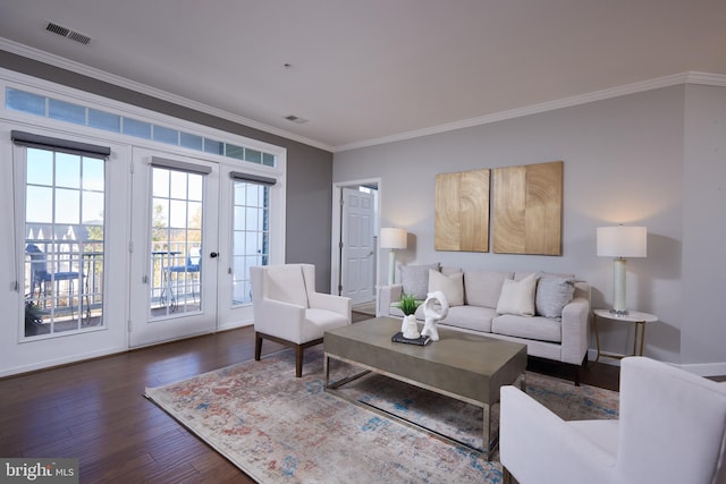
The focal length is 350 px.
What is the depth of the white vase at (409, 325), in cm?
259.0
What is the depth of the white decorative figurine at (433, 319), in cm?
257.2
